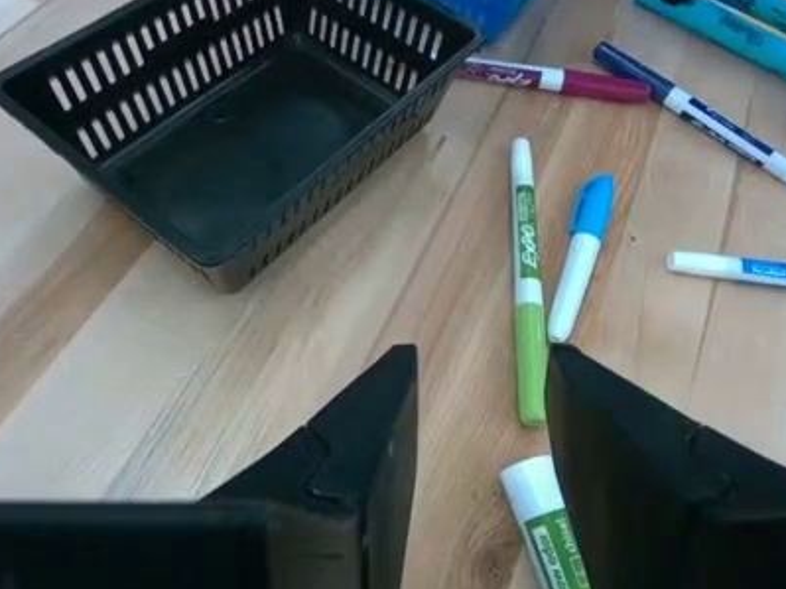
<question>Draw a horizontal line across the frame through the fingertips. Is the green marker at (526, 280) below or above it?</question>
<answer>above</answer>
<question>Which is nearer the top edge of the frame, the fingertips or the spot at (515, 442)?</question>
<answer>the fingertips</answer>
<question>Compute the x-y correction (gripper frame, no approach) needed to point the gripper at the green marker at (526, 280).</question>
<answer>right 2.9 centimeters, down 3.8 centimeters</answer>
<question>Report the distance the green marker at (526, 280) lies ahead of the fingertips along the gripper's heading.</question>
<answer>14.3 centimeters</answer>
